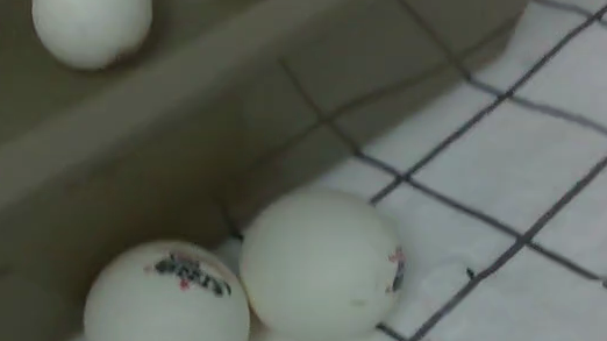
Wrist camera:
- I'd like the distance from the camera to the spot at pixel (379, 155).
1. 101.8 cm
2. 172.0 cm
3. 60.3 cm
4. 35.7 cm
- 4. 35.7 cm
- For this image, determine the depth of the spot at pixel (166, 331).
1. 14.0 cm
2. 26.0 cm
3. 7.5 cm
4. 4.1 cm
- 2. 26.0 cm
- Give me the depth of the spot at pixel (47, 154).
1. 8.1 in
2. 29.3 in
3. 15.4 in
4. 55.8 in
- 1. 8.1 in
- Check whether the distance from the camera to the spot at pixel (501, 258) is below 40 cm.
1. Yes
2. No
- 1. Yes
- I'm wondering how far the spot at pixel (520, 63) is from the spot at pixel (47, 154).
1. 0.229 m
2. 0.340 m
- 1. 0.229 m
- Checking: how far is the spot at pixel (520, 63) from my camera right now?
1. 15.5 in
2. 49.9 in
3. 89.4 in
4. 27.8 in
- 1. 15.5 in
